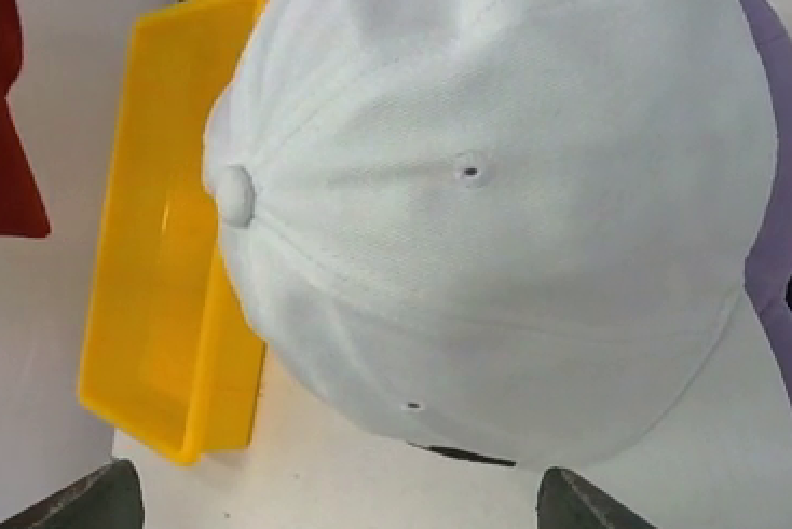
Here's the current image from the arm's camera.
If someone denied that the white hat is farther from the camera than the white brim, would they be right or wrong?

right

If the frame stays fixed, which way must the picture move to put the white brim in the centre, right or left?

left

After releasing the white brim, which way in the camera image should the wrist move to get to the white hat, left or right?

left

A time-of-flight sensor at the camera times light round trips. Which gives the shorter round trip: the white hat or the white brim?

the white hat

